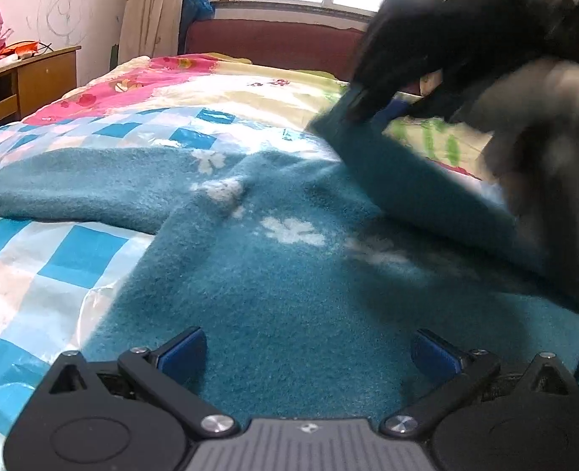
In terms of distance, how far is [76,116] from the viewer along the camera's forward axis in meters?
0.488

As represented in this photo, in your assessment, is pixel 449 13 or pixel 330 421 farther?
pixel 449 13

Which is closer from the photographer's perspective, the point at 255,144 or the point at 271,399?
the point at 271,399

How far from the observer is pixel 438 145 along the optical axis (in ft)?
1.721

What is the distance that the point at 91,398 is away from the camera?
0.058 m

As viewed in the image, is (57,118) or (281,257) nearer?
(281,257)

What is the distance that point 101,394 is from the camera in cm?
6.1

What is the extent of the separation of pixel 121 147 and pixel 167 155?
76mm

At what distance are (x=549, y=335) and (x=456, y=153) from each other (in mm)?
420

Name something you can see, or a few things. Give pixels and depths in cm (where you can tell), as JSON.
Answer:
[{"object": "small teal fleece garment", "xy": [273, 268], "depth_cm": 20.1}, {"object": "blue-checked plastic sheet", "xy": [54, 256], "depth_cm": 18.4}, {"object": "wooden cabinet", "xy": [20, 83]}, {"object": "dark red headboard", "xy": [277, 45], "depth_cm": 174.9}]

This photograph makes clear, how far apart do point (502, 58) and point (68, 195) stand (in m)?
0.319

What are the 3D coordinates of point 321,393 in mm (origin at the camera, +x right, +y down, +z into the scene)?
(15, 76, 137)

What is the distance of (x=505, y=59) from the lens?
4.33 inches

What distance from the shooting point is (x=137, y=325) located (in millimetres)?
143

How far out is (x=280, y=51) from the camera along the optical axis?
1757 mm

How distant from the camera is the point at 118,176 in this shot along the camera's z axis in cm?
26.8

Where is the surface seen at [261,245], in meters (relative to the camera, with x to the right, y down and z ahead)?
(-0.019, 0.007, 0.221)

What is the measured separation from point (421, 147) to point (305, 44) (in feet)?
5.272
